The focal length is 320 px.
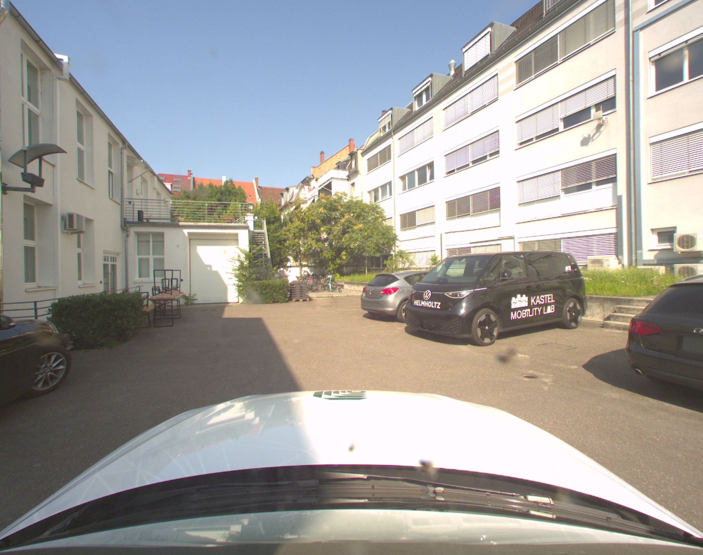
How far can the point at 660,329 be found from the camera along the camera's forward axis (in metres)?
3.68

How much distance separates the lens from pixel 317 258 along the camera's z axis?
26.7 m

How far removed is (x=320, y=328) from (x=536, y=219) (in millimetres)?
13081

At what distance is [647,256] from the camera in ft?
40.4

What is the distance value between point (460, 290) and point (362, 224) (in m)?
18.5

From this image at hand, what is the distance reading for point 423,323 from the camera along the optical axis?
7.12m

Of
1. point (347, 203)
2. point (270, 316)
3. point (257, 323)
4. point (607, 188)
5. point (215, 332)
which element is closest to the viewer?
point (215, 332)

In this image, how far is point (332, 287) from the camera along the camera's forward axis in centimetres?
2067

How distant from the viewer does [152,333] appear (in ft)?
24.8

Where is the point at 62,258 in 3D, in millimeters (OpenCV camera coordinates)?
(-8923, -587, 9467)

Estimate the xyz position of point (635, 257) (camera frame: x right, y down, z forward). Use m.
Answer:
(10.50, -0.76, 12.50)

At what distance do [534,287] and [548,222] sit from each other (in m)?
10.0

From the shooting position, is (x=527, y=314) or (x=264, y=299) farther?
(x=264, y=299)

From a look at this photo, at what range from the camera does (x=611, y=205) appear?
1335 centimetres

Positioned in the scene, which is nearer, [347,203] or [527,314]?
[527,314]

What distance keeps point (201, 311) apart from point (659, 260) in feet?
54.5

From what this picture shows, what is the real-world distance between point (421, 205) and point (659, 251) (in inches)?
538

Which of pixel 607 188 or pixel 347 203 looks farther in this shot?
pixel 347 203

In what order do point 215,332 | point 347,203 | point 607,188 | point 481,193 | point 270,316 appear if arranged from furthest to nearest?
1. point 347,203
2. point 481,193
3. point 607,188
4. point 270,316
5. point 215,332

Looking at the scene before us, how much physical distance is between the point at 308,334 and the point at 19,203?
25.8 ft

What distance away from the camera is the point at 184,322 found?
9369 millimetres

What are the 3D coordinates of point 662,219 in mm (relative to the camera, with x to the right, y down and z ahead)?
(10936, -2022, 11904)

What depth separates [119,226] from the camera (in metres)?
14.3
